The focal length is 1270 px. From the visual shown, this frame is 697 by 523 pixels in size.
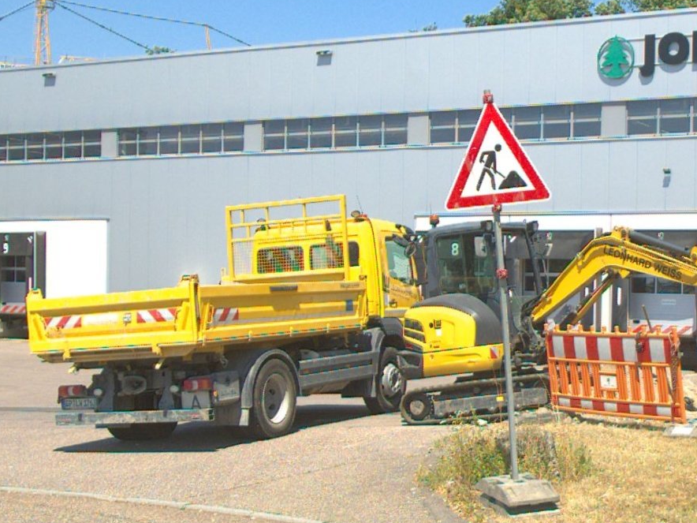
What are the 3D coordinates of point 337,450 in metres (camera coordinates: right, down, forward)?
(-0.11, 1.99, 14.06)

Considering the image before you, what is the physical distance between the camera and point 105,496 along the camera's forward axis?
488 inches

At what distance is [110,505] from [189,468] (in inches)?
75.8

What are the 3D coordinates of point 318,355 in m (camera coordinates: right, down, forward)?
(-0.39, 1.19, 17.08)

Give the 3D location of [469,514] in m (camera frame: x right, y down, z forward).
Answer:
(0.91, 1.83, 9.58)

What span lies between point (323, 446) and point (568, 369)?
296 centimetres

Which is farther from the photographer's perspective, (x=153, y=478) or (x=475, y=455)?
(x=153, y=478)

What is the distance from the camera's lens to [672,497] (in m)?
9.26

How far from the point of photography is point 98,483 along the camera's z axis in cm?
1309

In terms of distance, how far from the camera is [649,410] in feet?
44.6

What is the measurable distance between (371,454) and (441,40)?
3425cm

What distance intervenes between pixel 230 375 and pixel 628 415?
15.4ft

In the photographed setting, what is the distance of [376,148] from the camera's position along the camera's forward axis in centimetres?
4760

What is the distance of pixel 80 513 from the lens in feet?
36.8

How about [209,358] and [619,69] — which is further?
[619,69]

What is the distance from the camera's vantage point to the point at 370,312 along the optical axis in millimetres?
18255

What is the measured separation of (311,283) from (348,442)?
8.74 feet

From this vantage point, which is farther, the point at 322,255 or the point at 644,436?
the point at 322,255

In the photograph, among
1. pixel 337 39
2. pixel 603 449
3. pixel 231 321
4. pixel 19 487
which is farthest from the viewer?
pixel 337 39

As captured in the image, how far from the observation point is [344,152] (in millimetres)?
48266

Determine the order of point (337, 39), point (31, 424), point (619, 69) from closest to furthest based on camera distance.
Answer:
1. point (31, 424)
2. point (619, 69)
3. point (337, 39)

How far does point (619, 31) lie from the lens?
4236cm

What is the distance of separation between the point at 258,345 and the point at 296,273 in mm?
2021
